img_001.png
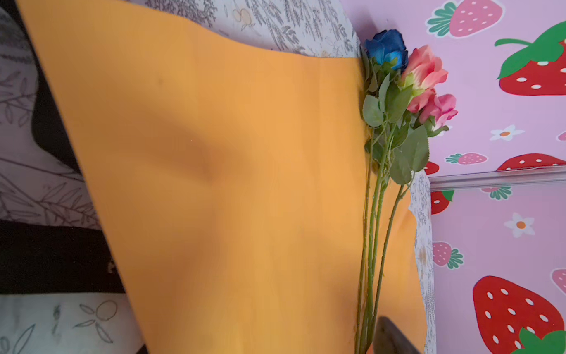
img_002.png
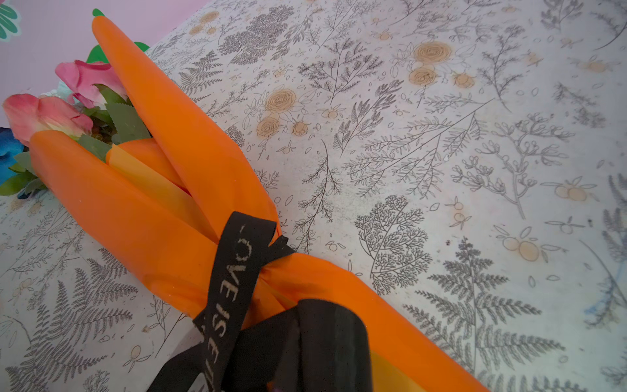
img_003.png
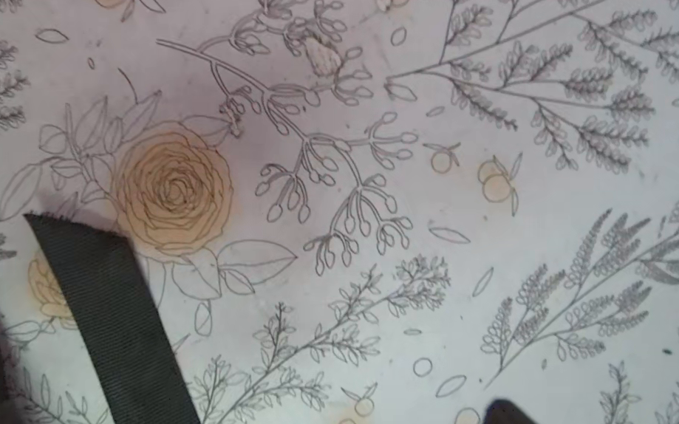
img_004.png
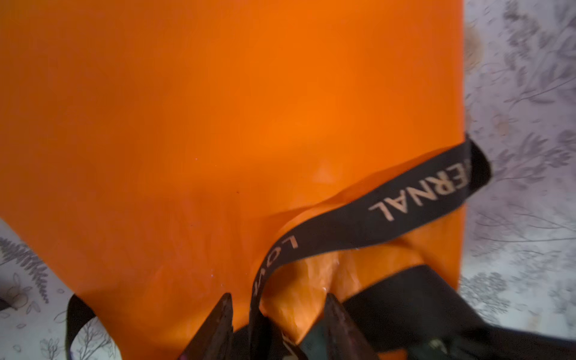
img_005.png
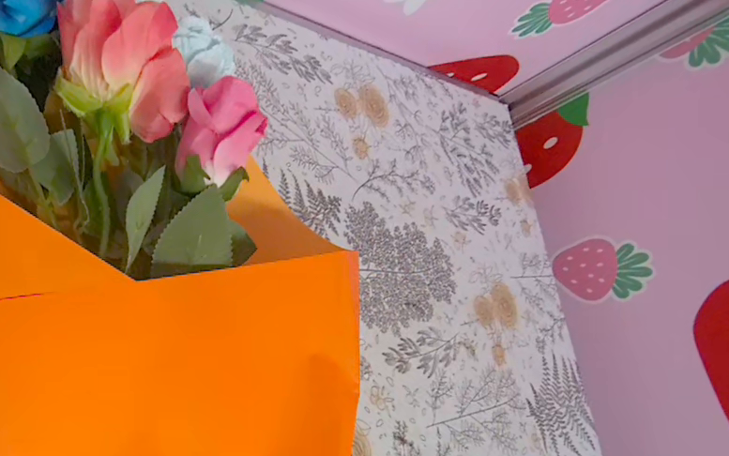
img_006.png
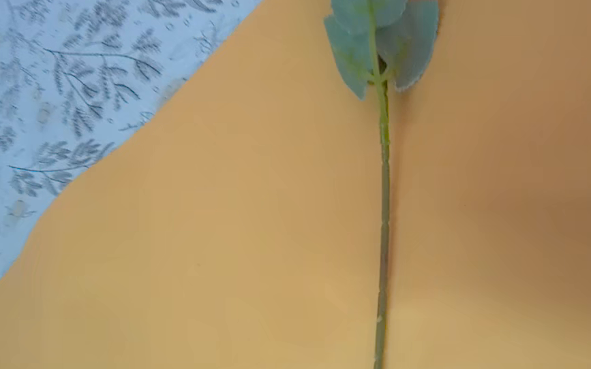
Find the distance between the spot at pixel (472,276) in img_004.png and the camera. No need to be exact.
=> The spot at pixel (472,276) in img_004.png sits 16 centimeters from the camera.
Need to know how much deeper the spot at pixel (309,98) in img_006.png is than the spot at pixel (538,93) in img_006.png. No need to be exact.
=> Relative to the spot at pixel (538,93) in img_006.png, the spot at pixel (309,98) in img_006.png is further back by 6 centimeters.
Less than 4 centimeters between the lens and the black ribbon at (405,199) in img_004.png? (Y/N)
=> N
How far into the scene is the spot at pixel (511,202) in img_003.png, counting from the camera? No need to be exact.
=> The range from the camera to the spot at pixel (511,202) in img_003.png is 18 centimeters.
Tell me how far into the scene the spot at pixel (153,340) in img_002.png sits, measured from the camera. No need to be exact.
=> The camera's distance to the spot at pixel (153,340) in img_002.png comes out to 17 centimeters.
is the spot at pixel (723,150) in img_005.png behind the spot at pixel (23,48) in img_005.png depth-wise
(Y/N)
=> Y
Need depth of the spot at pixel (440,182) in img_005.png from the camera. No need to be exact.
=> Measured from the camera, the spot at pixel (440,182) in img_005.png is 68 centimeters away.
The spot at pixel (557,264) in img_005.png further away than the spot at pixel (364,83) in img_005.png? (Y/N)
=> Y
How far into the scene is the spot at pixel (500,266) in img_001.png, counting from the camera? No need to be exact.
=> The camera sees the spot at pixel (500,266) in img_001.png at a depth of 73 centimeters.
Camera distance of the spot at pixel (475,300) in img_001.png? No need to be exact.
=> The camera sees the spot at pixel (475,300) in img_001.png at a depth of 74 centimeters.
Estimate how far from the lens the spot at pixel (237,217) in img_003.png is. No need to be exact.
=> The distance between the lens and the spot at pixel (237,217) in img_003.png is 16 centimeters.
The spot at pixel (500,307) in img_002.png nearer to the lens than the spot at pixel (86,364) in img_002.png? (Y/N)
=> Y
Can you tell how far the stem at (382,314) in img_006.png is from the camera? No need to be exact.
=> In camera coordinates, the stem at (382,314) in img_006.png has a depth of 18 centimeters.
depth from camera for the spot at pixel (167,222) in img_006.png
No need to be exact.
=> By my estimate, the spot at pixel (167,222) in img_006.png is 25 centimeters from the camera.
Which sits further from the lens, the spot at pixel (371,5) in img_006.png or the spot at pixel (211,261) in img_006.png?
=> Of the spot at pixel (211,261) in img_006.png and the spot at pixel (371,5) in img_006.png, the more distant from the viewpoint is the spot at pixel (211,261) in img_006.png.
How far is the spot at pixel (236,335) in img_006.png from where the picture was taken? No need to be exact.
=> The spot at pixel (236,335) in img_006.png is at a depth of 21 centimeters.
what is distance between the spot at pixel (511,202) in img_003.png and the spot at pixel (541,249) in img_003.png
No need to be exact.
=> The actual distance between the spot at pixel (511,202) in img_003.png and the spot at pixel (541,249) in img_003.png is close to 2 centimeters.
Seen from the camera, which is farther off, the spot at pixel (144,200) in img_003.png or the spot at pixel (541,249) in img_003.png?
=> For the spot at pixel (144,200) in img_003.png versus the spot at pixel (541,249) in img_003.png, the deeper object is the spot at pixel (541,249) in img_003.png.
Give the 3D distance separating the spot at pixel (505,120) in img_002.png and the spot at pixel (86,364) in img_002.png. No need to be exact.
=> The distance of the spot at pixel (505,120) in img_002.png from the spot at pixel (86,364) in img_002.png is about 40 centimeters.
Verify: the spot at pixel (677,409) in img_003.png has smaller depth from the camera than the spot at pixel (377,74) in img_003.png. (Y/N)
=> N
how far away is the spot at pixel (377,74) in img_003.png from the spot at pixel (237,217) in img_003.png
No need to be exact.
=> The spot at pixel (237,217) in img_003.png and the spot at pixel (377,74) in img_003.png sit about 6 centimeters from each other.
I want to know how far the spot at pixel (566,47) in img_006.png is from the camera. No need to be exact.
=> Relative to the camera, the spot at pixel (566,47) in img_006.png sits at a depth of 17 centimeters.
